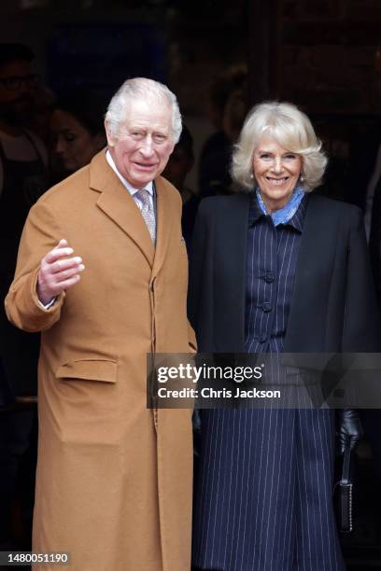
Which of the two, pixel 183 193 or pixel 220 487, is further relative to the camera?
pixel 183 193

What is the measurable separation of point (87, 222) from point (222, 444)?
107 cm

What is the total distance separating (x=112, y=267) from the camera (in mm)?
6949

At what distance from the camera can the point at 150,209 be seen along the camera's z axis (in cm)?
734

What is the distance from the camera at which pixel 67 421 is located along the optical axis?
22.9ft

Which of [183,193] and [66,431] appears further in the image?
[183,193]

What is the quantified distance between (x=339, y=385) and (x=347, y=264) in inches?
15.6

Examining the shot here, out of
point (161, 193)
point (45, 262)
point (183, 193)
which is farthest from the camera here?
point (183, 193)

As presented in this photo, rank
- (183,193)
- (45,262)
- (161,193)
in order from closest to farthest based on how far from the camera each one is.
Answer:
1. (45,262)
2. (161,193)
3. (183,193)

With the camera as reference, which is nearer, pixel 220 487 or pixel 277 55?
pixel 220 487

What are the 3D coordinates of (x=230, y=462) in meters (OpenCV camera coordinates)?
(0.12, 0.53, 7.69)

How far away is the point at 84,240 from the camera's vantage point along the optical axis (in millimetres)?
6926

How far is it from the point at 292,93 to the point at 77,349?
414cm

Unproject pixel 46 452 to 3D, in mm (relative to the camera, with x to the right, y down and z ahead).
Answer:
(-404, 469, 7117)

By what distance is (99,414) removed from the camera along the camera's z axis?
6.97 metres

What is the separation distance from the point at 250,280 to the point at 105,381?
845mm

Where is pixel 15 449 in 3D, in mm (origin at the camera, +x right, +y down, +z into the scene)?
(-702, 657, 10203)

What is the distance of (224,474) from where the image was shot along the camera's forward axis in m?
7.71

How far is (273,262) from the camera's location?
7598mm

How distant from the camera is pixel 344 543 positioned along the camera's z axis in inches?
396

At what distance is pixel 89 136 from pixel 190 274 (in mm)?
2759

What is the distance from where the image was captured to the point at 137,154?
699 centimetres

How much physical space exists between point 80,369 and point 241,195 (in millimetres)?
1195
